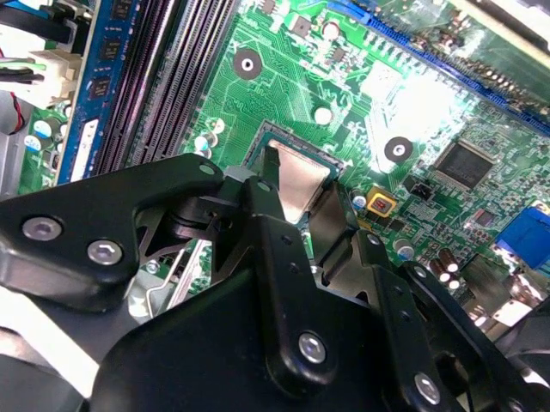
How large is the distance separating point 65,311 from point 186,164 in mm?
56

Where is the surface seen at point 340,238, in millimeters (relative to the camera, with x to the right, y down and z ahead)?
(25, 13, 128)

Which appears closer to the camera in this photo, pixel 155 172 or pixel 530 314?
pixel 155 172

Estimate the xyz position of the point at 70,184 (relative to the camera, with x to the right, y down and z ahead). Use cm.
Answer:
(-4.7, -0.4, 7.8)

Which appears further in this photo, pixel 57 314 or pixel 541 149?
pixel 541 149

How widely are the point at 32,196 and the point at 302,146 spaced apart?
105 millimetres

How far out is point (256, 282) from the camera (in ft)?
0.260

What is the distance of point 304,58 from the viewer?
0.138 meters

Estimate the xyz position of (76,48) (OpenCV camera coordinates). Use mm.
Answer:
(-73, -57, 124)

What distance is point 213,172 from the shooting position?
111 mm

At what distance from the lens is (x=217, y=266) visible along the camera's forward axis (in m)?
0.105

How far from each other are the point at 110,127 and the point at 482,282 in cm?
18.6

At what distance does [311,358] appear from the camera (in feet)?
0.201

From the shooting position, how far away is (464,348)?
3.82 inches

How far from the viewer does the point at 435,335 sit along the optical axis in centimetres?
10.5

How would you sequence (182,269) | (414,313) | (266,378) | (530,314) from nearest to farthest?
(266,378), (414,313), (530,314), (182,269)

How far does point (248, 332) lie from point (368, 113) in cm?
11.1

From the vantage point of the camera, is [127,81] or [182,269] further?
[182,269]

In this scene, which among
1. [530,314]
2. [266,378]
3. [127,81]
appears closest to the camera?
[266,378]

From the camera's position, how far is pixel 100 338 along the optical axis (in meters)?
0.061

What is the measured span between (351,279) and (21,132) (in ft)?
0.573

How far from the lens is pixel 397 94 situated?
14.1cm

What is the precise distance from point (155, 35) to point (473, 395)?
16.0 centimetres
